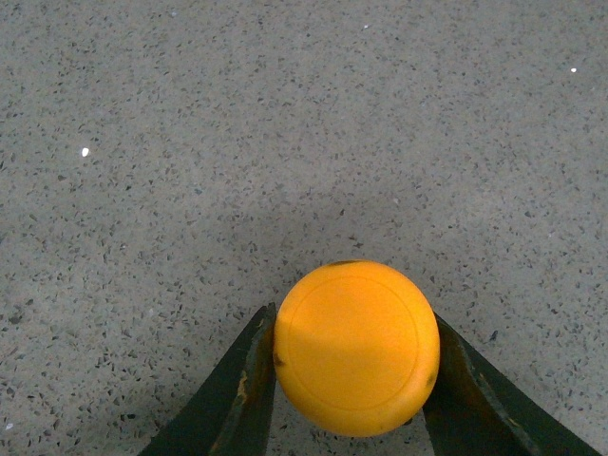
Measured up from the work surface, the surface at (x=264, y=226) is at 0.00m.
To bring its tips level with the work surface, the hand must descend 0.06m.
